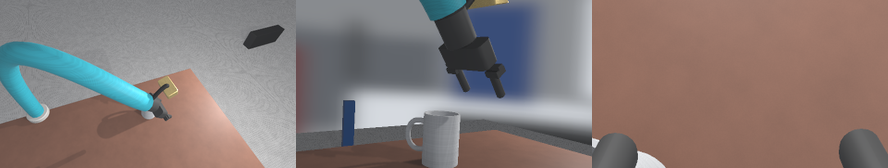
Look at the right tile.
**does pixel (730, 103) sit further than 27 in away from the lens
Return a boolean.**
false

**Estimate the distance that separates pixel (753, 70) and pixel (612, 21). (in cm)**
10.7 cm

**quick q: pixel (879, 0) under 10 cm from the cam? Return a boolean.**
false

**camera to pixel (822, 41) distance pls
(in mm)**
291 mm

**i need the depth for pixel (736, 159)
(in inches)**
10.8 in

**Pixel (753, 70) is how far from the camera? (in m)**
0.288 m

